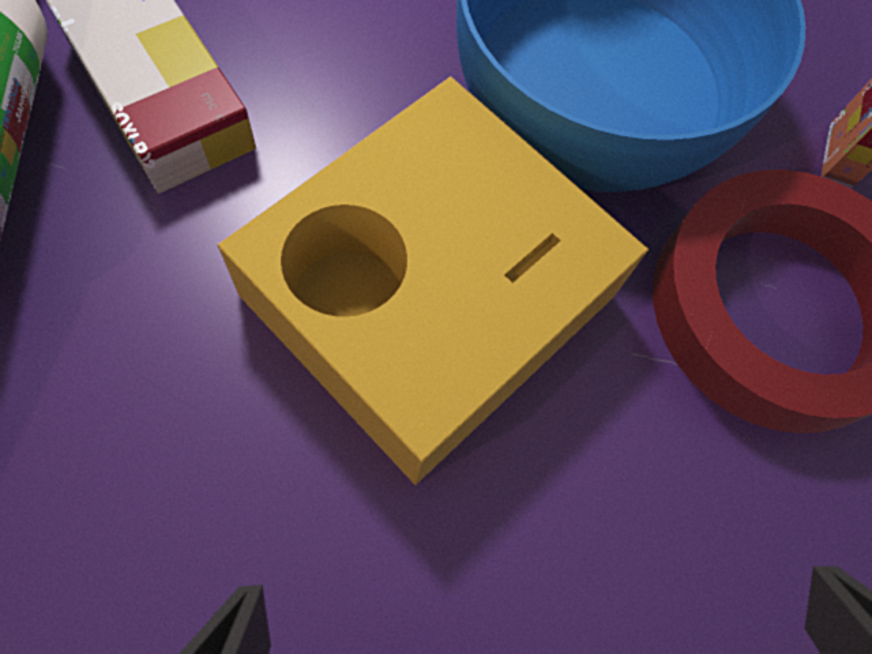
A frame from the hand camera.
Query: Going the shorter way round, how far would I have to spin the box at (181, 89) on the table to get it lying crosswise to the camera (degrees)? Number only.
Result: 57
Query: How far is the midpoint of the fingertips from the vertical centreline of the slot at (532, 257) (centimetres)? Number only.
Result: 12.5
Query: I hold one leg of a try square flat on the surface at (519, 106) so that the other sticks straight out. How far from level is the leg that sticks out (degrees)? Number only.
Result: 2
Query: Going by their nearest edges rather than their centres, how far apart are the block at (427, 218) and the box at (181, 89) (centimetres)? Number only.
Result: 5.1
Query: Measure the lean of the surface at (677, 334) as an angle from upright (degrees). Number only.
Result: 0
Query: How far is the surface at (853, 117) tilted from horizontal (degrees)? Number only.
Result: 90
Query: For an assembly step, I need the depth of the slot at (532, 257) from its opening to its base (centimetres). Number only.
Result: 0.5
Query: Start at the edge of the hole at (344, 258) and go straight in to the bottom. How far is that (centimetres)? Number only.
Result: 3.7
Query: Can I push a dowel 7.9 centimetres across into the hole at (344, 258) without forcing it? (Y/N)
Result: N.
